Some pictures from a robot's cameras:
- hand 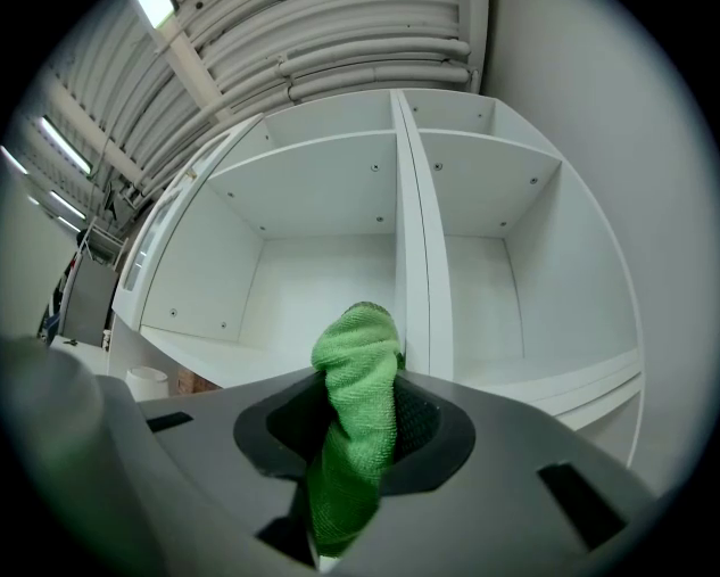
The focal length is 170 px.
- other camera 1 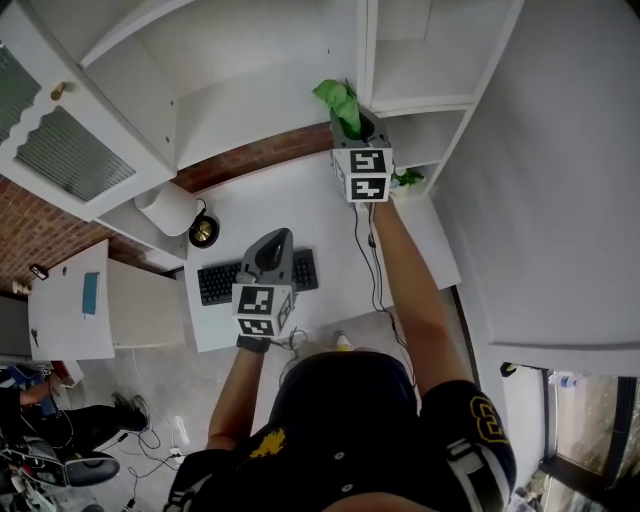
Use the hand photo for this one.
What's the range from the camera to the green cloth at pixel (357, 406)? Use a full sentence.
The depth of the green cloth at pixel (357, 406) is 6.7 cm.

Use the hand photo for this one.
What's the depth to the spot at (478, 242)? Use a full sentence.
The image puts the spot at (478, 242) at a depth of 37.4 cm.

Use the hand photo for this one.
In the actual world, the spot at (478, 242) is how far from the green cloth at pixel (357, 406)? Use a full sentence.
The distance of the spot at (478, 242) from the green cloth at pixel (357, 406) is about 45.8 cm.

